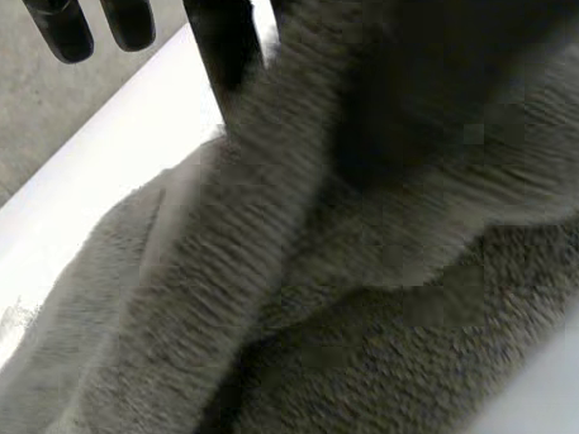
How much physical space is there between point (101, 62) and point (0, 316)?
16.01 inches

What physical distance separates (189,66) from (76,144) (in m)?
0.17

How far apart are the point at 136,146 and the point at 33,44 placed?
259 mm

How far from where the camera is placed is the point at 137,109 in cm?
53.4

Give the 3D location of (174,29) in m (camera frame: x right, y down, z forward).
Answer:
(-0.171, -0.278, 0.718)

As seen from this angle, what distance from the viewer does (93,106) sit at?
0.64 m

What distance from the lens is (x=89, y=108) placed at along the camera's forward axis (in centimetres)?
63.3

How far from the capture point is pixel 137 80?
637 millimetres

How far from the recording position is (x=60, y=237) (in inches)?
15.46

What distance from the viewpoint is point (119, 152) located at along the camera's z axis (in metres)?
0.46

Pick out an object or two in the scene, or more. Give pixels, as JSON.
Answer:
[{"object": "towel", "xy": [256, 209]}]

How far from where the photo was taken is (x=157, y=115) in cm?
47.8

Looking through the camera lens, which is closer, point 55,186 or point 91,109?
point 55,186

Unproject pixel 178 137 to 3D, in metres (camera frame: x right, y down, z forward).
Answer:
(-0.092, -0.066, 0.406)

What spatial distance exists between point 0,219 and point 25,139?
11.0cm

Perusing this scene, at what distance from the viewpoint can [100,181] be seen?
43.4 centimetres
